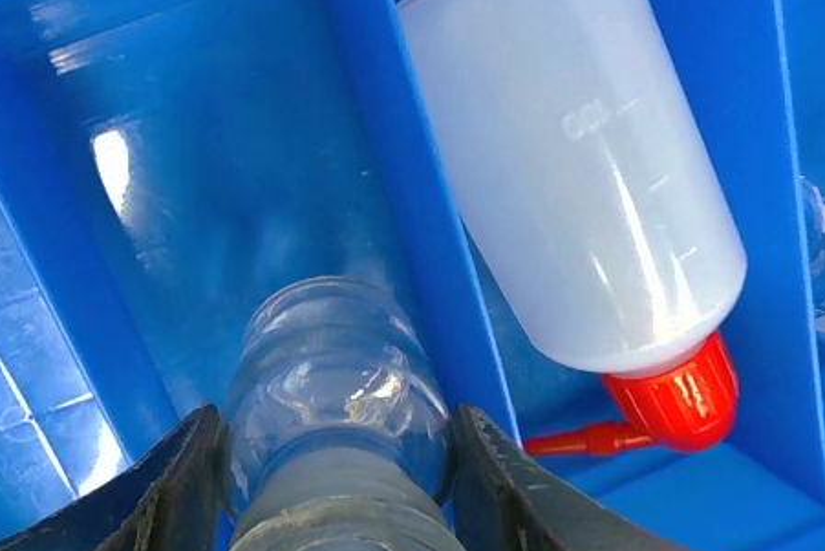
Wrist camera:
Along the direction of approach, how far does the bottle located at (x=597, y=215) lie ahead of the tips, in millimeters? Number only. 46
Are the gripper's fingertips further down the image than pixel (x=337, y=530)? no
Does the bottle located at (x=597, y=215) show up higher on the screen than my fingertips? yes
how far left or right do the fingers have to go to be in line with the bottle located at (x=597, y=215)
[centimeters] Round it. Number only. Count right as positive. +6
